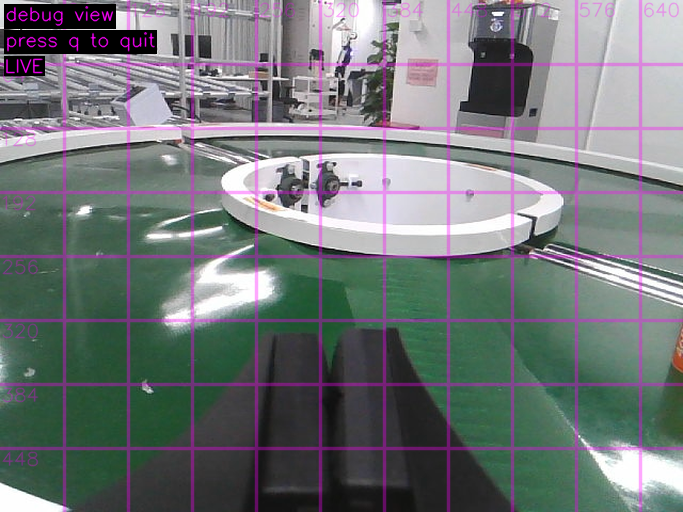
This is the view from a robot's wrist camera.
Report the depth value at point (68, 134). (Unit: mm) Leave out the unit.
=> 1227
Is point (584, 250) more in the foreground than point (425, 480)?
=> nope
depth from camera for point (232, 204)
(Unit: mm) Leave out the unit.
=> 793
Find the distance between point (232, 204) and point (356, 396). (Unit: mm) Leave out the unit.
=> 722
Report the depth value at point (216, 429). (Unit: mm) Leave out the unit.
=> 86
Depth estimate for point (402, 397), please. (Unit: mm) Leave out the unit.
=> 94
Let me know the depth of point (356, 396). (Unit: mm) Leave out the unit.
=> 92
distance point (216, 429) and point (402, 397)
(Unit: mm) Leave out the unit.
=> 33
